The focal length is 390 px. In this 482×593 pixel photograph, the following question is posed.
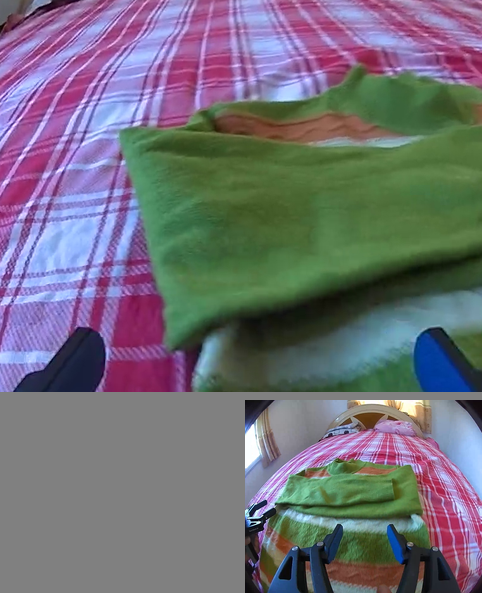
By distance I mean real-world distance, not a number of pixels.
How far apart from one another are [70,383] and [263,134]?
0.223 metres

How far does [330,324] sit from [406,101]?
207 mm

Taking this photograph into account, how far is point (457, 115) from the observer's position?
279 mm

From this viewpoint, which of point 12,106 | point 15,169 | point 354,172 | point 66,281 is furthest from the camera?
point 12,106

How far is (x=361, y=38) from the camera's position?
48.4 cm

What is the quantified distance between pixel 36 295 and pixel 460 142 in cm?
28.0

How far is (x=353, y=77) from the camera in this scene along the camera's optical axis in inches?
12.47

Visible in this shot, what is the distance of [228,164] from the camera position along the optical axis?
0.722ft

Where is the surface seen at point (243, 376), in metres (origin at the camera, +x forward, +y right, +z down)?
(0.135, 0.001, 0.068)

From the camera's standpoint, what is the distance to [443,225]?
6.64 inches

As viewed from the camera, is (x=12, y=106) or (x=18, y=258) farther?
(x=12, y=106)

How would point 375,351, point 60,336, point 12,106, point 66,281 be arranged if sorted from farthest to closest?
point 12,106 > point 66,281 > point 60,336 > point 375,351

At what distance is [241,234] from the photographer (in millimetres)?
176

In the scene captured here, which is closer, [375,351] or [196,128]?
[375,351]

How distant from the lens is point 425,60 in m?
0.401

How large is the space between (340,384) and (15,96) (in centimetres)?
49.8

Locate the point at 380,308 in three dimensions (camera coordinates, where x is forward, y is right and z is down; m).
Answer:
(0.152, 0.059, 0.047)

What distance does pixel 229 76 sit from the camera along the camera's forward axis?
0.390 meters

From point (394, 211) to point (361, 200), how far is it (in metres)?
0.019

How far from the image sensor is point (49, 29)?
0.821m

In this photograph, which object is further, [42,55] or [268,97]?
[42,55]

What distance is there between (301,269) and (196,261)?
45 mm

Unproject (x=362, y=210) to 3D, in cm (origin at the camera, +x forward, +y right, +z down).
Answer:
(19.1, 6.2, 0.7)
